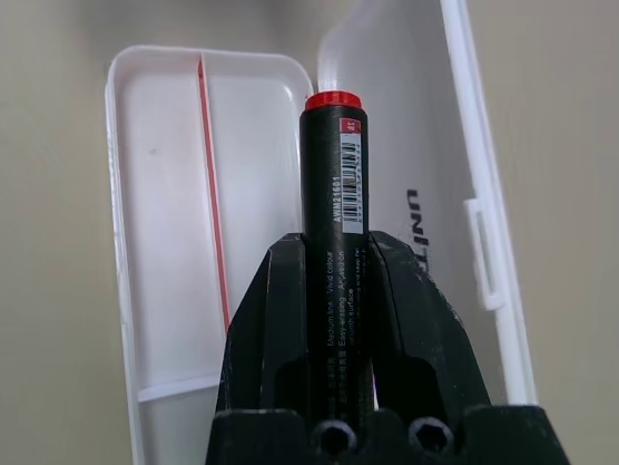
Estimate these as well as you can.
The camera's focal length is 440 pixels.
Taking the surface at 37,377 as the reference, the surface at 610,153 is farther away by 11.8 centimeters.
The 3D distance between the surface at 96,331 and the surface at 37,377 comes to 2.4 centimeters.
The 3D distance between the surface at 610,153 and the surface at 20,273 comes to 32.0 centimeters.
